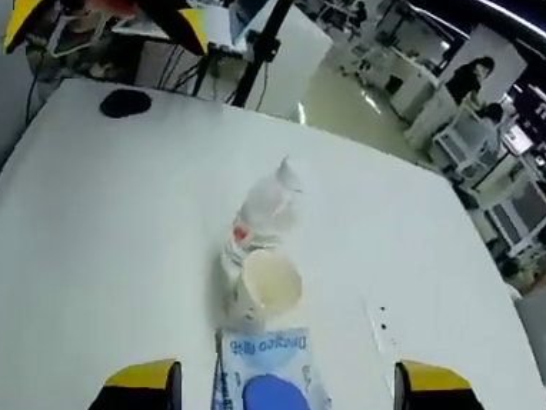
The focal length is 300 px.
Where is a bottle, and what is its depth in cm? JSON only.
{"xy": [267, 216], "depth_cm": 29.4}
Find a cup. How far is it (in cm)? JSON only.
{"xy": [267, 289], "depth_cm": 29.5}
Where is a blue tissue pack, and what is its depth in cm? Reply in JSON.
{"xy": [270, 402], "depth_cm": 28.4}
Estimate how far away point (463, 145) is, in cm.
250.4
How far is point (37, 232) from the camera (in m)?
0.28
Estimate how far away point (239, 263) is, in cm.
35.2
